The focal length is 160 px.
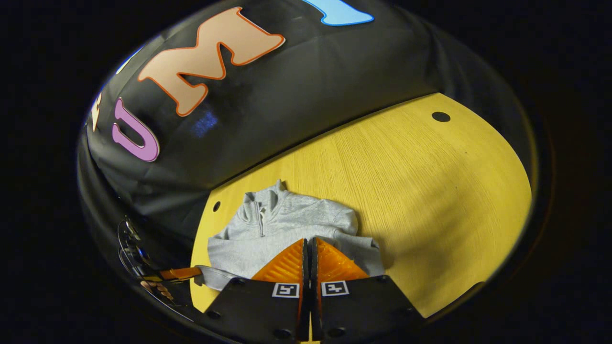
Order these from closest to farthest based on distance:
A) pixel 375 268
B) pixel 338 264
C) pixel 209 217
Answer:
pixel 338 264
pixel 375 268
pixel 209 217

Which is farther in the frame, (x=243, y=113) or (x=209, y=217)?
(x=209, y=217)

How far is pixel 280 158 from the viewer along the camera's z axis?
51.0 centimetres

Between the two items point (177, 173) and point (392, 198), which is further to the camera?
point (177, 173)

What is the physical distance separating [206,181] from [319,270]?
0.60m

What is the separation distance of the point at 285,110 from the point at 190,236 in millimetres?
904

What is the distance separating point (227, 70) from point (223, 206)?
20.34 inches

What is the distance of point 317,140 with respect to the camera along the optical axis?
47.3 centimetres

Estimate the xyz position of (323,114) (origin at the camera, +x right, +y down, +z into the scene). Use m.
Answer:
(0.048, -0.195, 0.396)

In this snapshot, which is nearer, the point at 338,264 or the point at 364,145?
the point at 338,264

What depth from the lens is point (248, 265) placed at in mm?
250

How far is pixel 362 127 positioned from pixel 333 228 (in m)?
0.35

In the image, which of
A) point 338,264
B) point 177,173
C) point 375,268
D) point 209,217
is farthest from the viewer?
point 209,217

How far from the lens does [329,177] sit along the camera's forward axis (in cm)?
35.3

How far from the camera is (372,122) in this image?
402 mm

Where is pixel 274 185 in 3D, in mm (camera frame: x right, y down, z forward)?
(-86, 30, 407)

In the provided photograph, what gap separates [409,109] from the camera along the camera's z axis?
354 millimetres

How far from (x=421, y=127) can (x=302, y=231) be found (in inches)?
15.47

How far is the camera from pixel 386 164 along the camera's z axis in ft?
0.96

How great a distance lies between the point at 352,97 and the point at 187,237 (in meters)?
1.08

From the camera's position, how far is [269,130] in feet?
1.33

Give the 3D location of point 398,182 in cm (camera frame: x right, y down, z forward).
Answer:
(17.3, 1.5, 25.4)

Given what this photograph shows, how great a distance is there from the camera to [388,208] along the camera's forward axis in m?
0.23
